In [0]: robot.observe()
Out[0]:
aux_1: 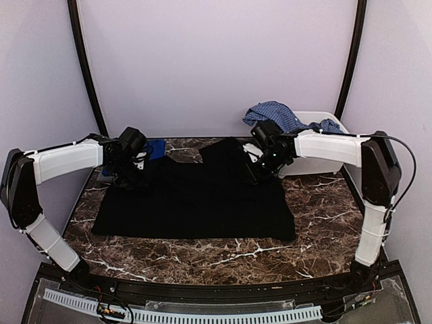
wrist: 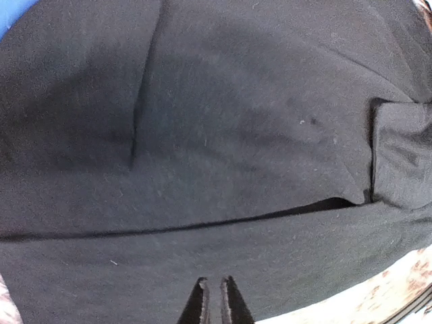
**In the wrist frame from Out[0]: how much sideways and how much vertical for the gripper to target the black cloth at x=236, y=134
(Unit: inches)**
right by 0.7 inches, up by 1.3 inches

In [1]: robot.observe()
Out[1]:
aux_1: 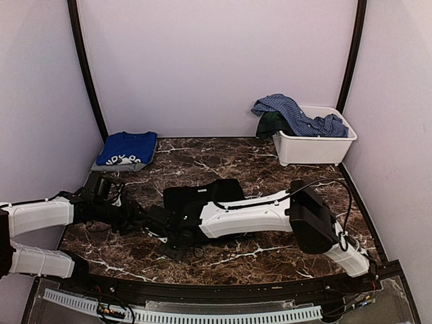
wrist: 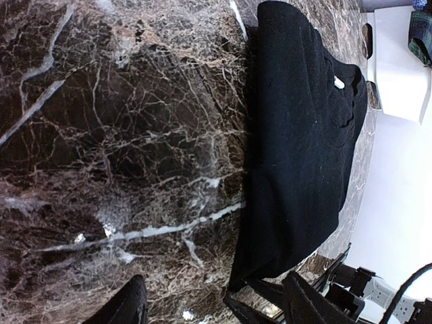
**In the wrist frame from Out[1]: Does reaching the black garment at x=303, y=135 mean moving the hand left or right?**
right

